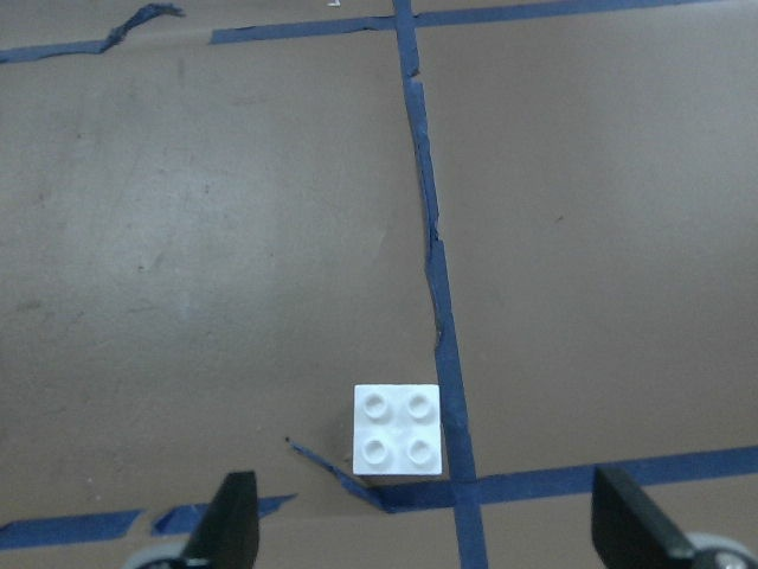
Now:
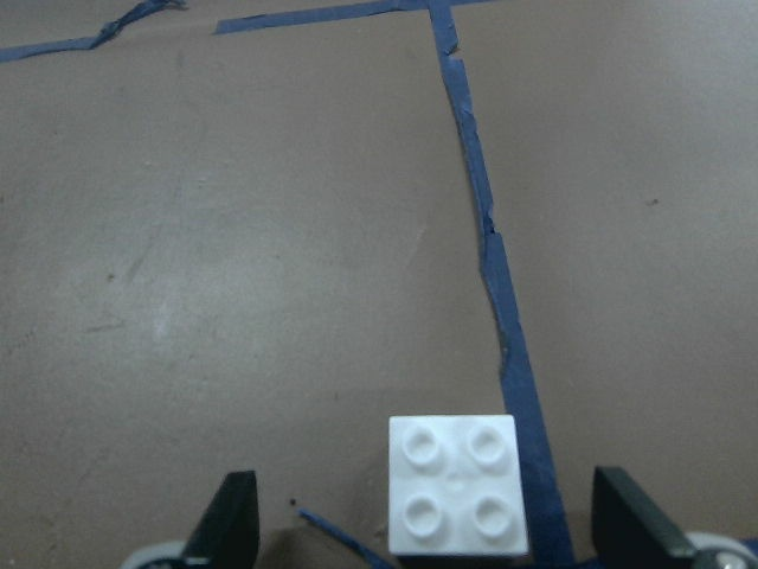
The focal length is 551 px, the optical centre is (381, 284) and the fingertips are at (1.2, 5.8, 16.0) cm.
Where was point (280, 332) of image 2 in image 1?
[275, 315]
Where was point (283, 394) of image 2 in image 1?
[279, 362]
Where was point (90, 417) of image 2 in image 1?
[136, 378]
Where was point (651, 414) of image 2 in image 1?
[538, 380]
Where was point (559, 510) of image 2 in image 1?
[468, 444]
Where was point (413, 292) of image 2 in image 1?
[375, 286]
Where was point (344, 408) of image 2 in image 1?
[323, 373]
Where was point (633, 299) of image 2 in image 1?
[535, 296]
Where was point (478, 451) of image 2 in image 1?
[413, 409]
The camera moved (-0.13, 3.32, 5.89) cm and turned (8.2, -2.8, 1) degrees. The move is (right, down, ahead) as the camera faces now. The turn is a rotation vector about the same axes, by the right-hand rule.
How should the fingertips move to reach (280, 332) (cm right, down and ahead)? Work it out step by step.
In image 1: (275, 315)
Lens distortion: small
Without the rotation = (275, 315) rotated by (-8.2, 2.8, -1) degrees = (302, 396)
Shift in y = 396 - 332 = 64 px
Pixels from centre = 396 - 284 = 112 px
Depth = (focal length * move down - pixels from centre * move ahead) / shift = (551 * 3.32 - 112 * 5.89) / 64 = (1829.32 - 659.68) / 64 = 1169.64 / 64 = 18.3 cm
Right of the camera = (x - centre x) * depth / focal length = (280 - 381) * 18.3 / 551 = -3.4 cm
Down from the camera = (y - centre y) * depth / focal length = (332 - 284) * 18.3 / 551 = 1.6 cm
From the fingertips = (right, down, depth) - fingertips = (-3.4, 1.6, 18.3) - (1.2, 5.8, 16.0) = (-4.6, -4.2, 2.3) cm
If I closed now, would that point be between the fingertips? no
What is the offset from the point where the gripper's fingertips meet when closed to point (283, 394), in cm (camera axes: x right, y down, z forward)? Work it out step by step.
In image 1: (279, 362)
Lens distortion: small
Without the rotation = (279, 362) rotated by (-8.2, 2.8, -1) degrees = (306, 445)
Shift in y = 445 - 394 = 51 px
Pixels from centre = 445 - 284 = 161 px
Depth = (focal length * move down - pixels from centre * move ahead) / shift = (551 * 3.32 - 161 * 5.89) / 51 = (1829.32 - 948.29) / 51 = 881.03 / 51 = 17.3 cm
Right of the camera = (x - centre x) * depth / focal length = (283 - 381) * 17.3 / 551 = -3.1 cm
Down from the camera = (y - centre y) * depth / focal length = (394 - 284) * 17.3 / 551 = 3.5 cm
From the fingertips = (right, down, depth) - fingertips = (-3.1, 3.5, 17.3) - (1.2, 5.8, 16.0) = (-4.3, -2.3, 1.3) cm
If I closed now, would that point be between the fingertips? no
